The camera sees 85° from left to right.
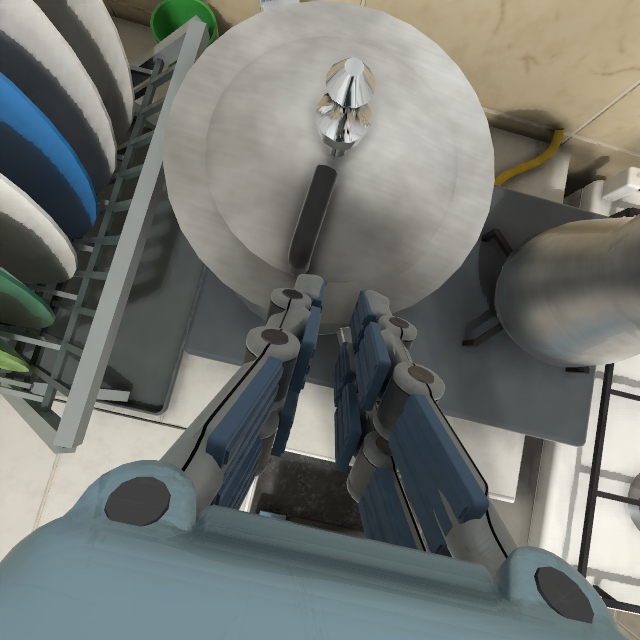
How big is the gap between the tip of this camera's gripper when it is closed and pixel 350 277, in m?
0.066

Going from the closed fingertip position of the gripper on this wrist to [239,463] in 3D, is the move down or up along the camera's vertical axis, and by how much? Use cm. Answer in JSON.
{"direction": "down", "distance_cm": 1.8}

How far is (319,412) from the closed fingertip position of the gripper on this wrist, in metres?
0.325

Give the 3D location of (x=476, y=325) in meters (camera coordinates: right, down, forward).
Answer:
(0.176, 0.006, 0.388)

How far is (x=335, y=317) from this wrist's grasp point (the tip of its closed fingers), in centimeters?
5.4

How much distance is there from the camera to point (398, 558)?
0.052 metres

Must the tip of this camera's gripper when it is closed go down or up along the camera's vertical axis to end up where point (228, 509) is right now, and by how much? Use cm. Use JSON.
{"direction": "down", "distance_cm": 1.6}

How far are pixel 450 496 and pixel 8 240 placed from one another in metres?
0.377

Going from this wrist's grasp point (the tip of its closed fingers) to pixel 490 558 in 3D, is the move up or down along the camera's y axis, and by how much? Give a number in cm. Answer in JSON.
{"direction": "down", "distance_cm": 2.9}

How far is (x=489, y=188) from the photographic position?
0.213 meters

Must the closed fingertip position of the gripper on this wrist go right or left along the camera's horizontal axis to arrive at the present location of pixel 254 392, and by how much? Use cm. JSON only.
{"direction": "left", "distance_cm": 1.8}

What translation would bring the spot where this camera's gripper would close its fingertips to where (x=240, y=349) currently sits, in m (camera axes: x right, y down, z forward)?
(-0.088, 0.019, 0.215)

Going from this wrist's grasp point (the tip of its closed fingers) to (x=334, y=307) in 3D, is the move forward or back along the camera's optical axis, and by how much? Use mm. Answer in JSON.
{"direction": "forward", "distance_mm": 53}

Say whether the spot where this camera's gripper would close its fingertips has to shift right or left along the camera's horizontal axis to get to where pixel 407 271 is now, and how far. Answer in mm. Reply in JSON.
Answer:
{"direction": "right", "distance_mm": 48}

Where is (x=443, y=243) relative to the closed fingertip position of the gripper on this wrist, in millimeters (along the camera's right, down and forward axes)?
(70, -58, 59)

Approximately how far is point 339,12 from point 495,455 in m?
0.506

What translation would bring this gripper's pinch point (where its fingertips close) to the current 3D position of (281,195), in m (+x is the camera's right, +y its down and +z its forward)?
(-0.026, -0.082, 0.045)

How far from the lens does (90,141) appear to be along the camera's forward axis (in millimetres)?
277

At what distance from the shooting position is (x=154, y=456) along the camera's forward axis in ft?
1.415

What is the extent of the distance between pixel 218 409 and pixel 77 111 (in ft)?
1.005
